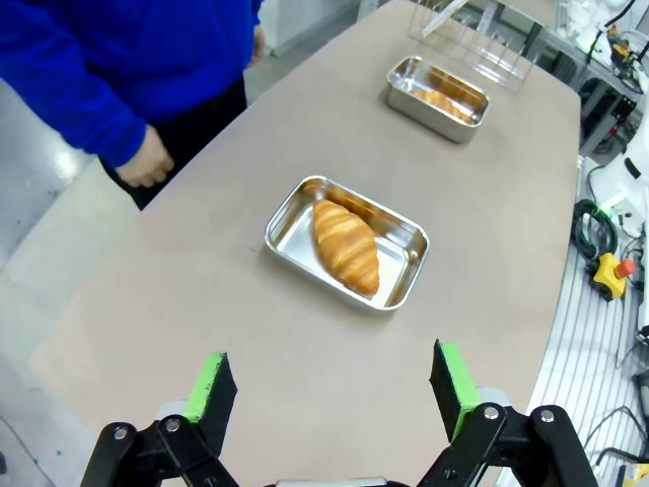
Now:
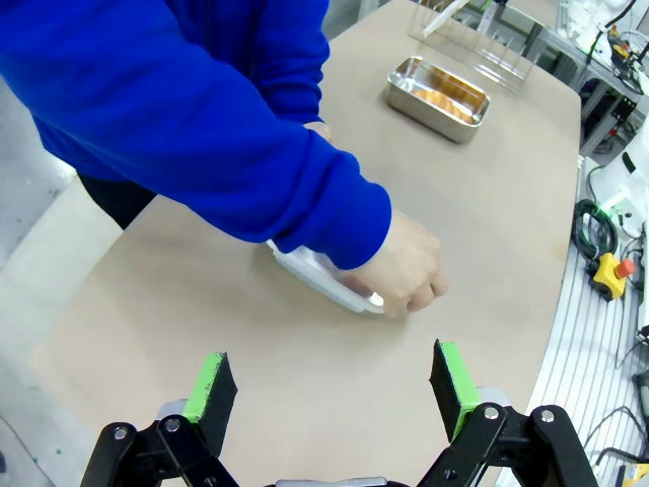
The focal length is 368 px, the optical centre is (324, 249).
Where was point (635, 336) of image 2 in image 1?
[635, 336]
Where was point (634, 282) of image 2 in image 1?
[634, 282]
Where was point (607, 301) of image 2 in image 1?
[607, 301]
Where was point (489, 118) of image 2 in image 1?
[488, 118]
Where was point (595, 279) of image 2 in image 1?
[595, 279]
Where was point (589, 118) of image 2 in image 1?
[589, 117]
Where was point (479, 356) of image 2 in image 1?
[478, 356]
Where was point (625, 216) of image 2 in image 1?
[624, 216]
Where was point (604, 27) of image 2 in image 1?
[604, 27]
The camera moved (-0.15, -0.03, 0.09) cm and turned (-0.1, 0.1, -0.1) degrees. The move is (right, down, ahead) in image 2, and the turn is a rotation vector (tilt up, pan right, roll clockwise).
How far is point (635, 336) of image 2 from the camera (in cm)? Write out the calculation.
In image 1: (635, 336)
Lens distortion: too large to triangulate
Estimated depth ≈ 62.9 cm
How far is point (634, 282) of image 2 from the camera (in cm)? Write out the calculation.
In image 1: (634, 282)
Lens distortion: too large to triangulate
Estimated depth ≈ 68.4 cm
